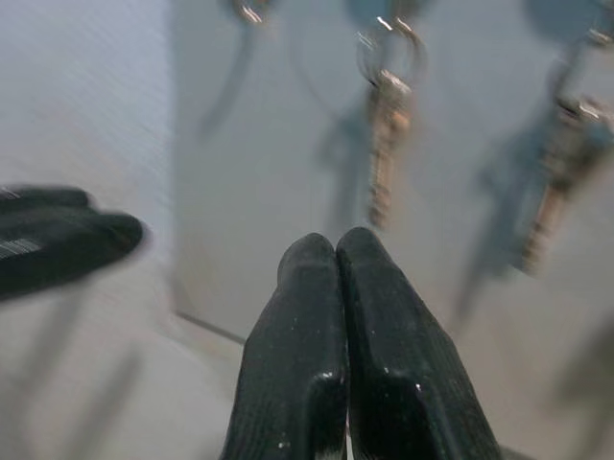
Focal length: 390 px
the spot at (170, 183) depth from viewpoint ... 22.2 cm.
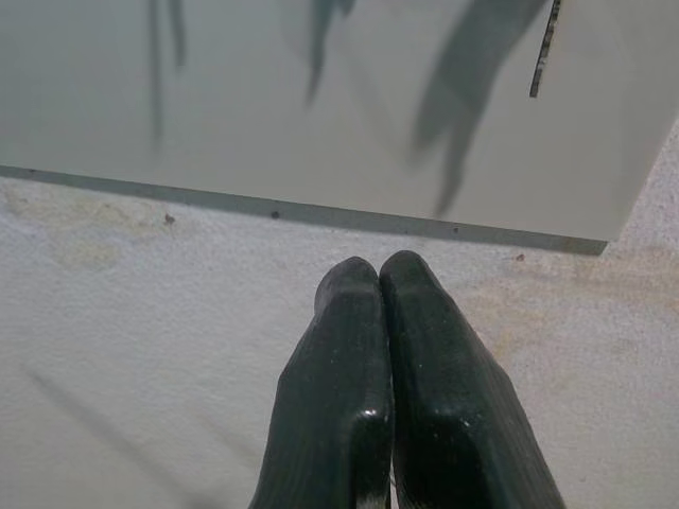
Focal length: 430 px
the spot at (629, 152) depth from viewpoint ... 17.0 cm.
